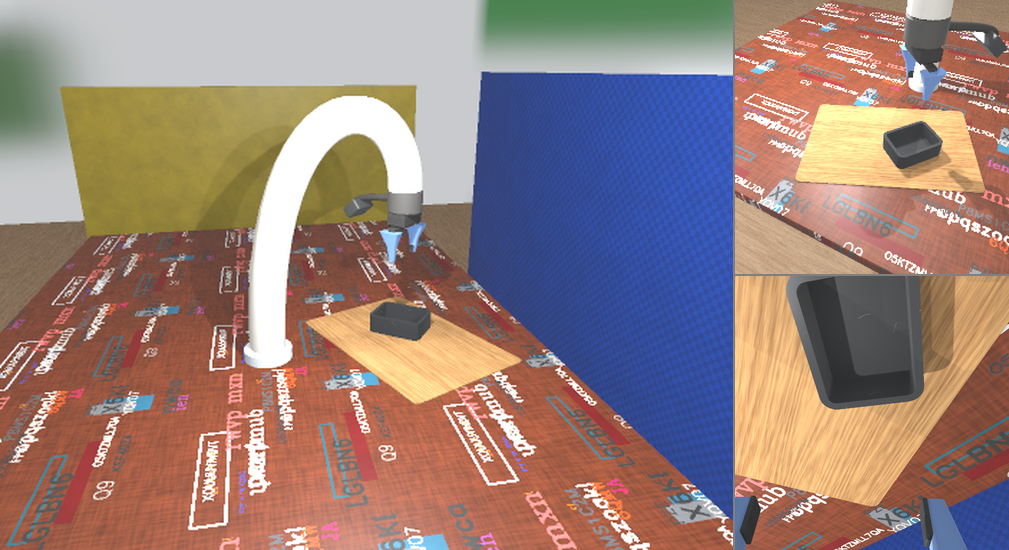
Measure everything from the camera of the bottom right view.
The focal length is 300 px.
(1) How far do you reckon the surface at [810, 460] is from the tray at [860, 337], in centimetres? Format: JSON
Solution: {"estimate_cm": 16.8}
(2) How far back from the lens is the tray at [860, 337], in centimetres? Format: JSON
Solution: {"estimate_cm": 24.8}
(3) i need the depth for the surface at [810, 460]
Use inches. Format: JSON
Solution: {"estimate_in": 13.8}
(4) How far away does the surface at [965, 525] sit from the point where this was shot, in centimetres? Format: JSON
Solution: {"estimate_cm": 67.0}
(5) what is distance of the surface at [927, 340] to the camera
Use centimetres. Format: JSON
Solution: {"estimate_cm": 25.4}
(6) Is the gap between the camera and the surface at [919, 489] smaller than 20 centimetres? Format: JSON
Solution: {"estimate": false}
